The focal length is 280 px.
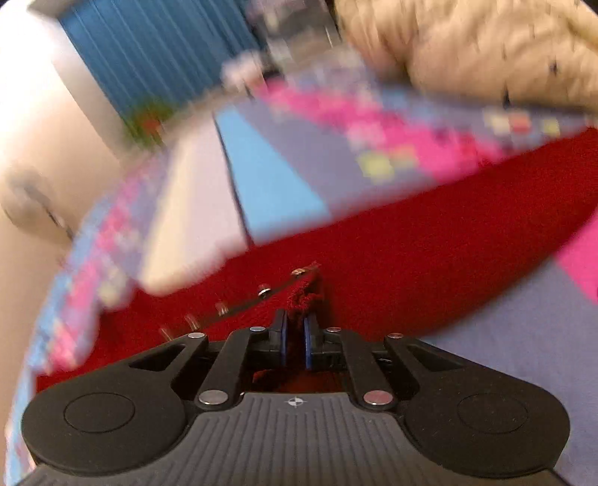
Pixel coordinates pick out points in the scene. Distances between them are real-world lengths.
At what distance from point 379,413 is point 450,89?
521 millimetres

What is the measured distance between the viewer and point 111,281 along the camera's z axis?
1.600 ft

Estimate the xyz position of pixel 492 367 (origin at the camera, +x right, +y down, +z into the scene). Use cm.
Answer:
(12.0, 7.2, 12.9)

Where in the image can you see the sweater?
(411, 269)

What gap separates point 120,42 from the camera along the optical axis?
149.2 centimetres

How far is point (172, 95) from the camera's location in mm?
1945

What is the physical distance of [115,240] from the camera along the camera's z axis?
2.200 feet

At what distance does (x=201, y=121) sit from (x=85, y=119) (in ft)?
2.804

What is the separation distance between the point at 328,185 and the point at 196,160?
24.23 inches

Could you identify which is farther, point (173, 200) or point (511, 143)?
point (173, 200)

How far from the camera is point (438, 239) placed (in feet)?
0.601

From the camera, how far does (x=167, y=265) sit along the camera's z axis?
0.409m

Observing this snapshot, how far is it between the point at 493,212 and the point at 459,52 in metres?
0.320

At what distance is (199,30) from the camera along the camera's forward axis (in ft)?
5.443

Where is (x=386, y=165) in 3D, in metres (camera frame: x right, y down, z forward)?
(0.118, -0.111, 0.344)

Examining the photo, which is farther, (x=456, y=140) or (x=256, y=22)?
(x=256, y=22)

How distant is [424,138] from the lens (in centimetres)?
35.7
